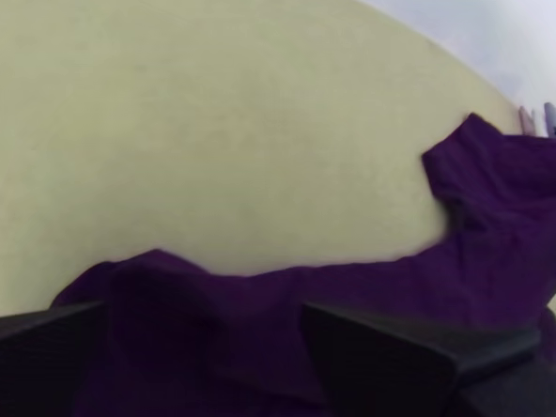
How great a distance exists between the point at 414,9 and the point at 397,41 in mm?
176

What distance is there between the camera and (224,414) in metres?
0.15

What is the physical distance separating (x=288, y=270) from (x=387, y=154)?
0.489 ft

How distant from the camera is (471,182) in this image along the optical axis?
1.075ft

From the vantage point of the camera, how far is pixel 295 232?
0.21m

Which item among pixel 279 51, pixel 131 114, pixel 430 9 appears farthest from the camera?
pixel 430 9

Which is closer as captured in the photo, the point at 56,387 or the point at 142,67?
the point at 56,387

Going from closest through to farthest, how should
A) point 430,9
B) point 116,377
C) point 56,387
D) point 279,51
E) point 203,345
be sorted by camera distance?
point 56,387 < point 116,377 < point 203,345 < point 279,51 < point 430,9

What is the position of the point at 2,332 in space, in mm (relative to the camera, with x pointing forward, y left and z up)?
(43, 52, -24)

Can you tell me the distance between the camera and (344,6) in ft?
1.10

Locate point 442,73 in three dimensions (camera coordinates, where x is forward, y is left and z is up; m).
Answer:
(0.402, -0.251, 0.194)

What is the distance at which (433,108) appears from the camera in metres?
0.35

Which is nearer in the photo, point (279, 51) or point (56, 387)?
point (56, 387)

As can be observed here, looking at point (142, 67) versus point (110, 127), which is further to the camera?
point (142, 67)

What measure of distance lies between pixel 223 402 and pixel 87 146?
0.17m

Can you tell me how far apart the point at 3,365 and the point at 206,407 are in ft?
0.44

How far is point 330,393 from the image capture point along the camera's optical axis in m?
0.09

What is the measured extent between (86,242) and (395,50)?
38.8 cm

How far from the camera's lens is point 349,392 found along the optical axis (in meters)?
0.08

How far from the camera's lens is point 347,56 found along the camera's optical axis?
0.968 ft

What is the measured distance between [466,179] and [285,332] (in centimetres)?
27.7

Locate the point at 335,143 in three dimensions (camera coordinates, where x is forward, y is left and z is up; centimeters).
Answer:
(24.8, -4.6, 5.1)

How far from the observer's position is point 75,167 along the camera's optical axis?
157 mm
